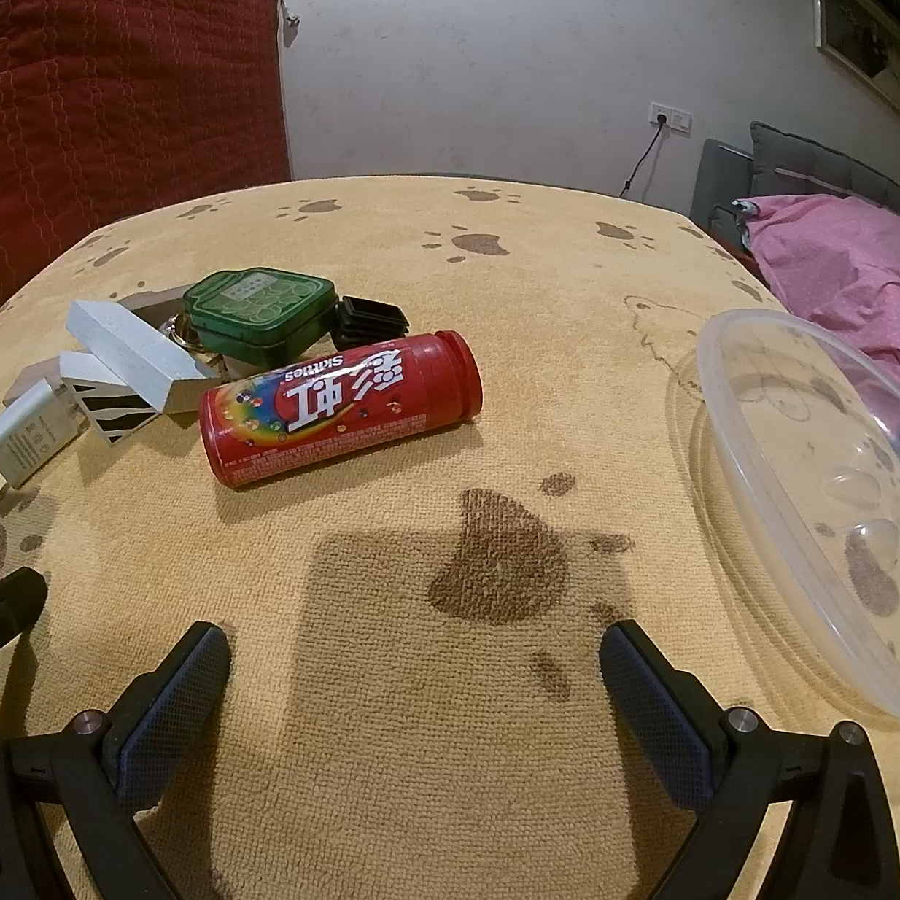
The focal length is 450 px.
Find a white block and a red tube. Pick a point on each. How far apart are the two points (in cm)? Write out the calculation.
White block: at (165, 375), depth ≈ 14.2 cm
Red tube: at (298, 415), depth ≈ 13.1 cm
Gap across the image ≈ 5.9 cm
Depth gap = 14.2 - 13.1 = 1.1 cm
Total distance = sqrt(gap across the image^2 + depth gap^2) = sqrt(5.9^2 + 1.1^2) = 6.0 cm
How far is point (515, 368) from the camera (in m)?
0.183
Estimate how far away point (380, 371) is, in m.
0.137
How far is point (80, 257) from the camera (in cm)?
35.1
